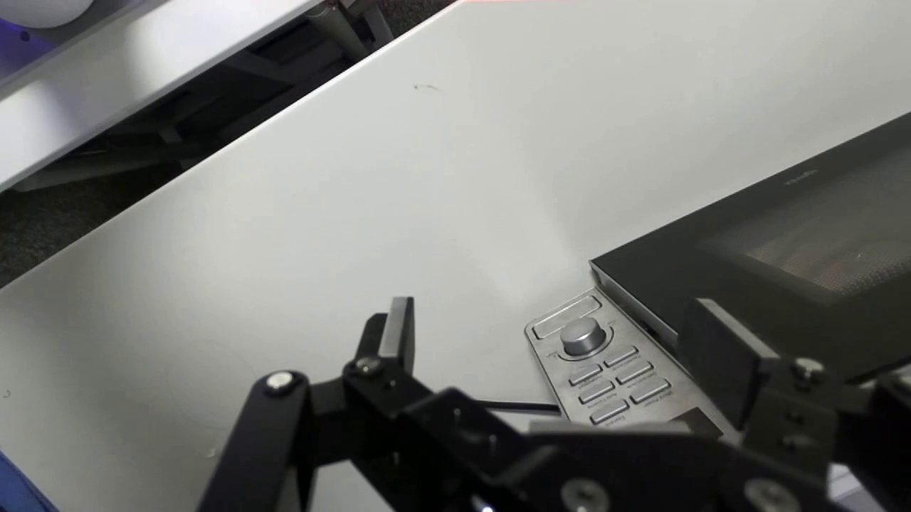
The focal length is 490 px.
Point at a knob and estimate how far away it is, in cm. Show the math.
Position in the image: (583, 336)
Edge pixels: (563, 347), (599, 325)
Size in pixels = sqrt((599 - 563)^2 + (347 - 325)^2) = 42 px
True size ≈ 3.1 cm
Distance from the camera = focal length * true size / size in pixels = 490 * 3.1 / 42 = 36.2 cm
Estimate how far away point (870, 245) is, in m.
0.283
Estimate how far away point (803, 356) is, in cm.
23.3
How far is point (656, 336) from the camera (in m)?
0.330
